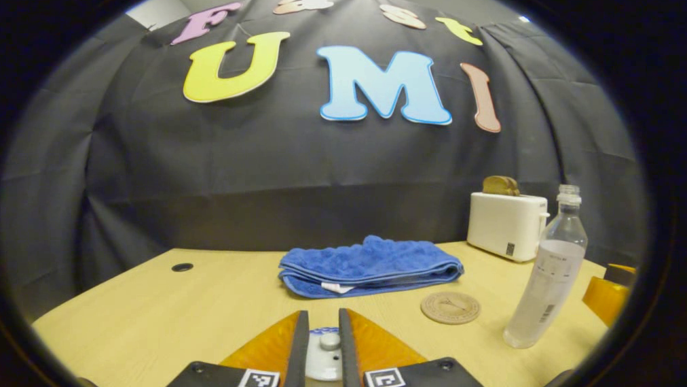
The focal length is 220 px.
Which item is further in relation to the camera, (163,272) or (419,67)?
(419,67)

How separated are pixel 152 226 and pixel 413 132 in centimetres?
84.2

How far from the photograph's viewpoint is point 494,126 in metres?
0.56

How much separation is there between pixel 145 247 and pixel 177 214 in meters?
0.22

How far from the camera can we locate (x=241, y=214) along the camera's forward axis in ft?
1.71

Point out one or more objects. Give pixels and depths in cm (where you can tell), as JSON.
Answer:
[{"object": "teapot", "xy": [323, 369]}, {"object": "table", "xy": [158, 322], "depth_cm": 16.7}]

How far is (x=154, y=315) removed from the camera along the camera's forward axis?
0.18m

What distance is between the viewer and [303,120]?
0.53 meters

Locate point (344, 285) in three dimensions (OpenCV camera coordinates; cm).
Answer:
(0.4, 17.4, 33.6)

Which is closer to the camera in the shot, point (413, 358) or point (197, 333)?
point (413, 358)

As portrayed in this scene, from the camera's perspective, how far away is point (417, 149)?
56.7 centimetres

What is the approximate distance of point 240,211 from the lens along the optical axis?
0.52 meters

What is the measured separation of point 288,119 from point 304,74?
0.567 feet

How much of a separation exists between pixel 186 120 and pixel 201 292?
51.5cm

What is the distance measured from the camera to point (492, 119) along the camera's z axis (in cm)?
55.4

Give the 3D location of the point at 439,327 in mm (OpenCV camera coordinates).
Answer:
(129, 184, 206)

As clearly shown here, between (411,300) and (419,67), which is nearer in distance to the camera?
(411,300)

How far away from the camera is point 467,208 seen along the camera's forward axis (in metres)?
0.60
